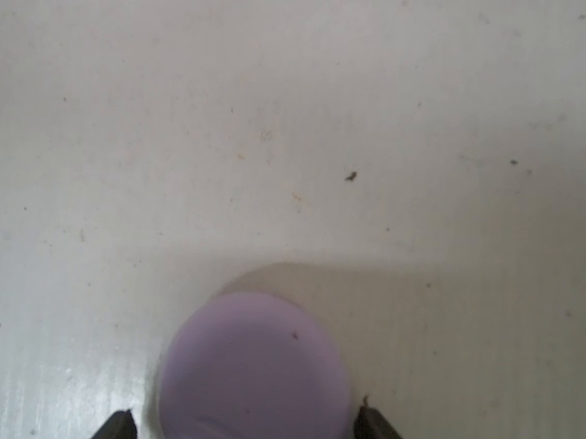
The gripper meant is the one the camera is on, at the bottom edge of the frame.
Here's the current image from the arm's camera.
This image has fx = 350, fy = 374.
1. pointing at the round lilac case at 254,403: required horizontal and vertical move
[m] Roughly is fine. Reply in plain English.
0.00 m to the right and 0.01 m up to line up with the round lilac case at 254,403.
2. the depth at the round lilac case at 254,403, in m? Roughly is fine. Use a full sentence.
The camera is 0.09 m from the round lilac case at 254,403.
